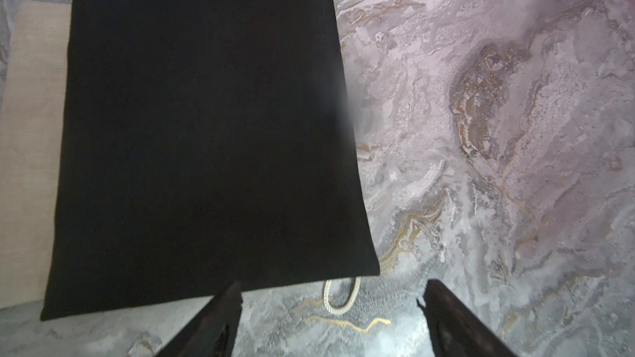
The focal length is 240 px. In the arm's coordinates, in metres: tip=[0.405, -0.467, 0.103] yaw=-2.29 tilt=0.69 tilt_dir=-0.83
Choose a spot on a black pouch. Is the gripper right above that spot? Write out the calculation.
Black pouch: pixel (204, 126)
Where the gripper would land: (326, 263)
Offset right in the image ≈ -0.087 m
Offset up in the image ≈ 0.086 m
Image right, in the arm's axes = (cos(yaw), sin(yaw)) = (cos(-2.29), sin(-2.29)) = (-0.659, -0.752)
Image up, in the arm's axes = (-sin(yaw), cos(yaw)) = (0.752, -0.659)
Move = offset right × image right + offset up × image up = -0.087 × (-0.659, -0.752) + 0.086 × (0.752, -0.659) = (0.122, 0.009) m
New position = tip + move = (0.405, -0.467) + (0.122, 0.009) = (0.527, -0.458) m
Distance to move = √(0.122² + 0.009²) = 0.122 m
Lined up (within 0.02 m)? 0.122 ≥ 0.02, so no
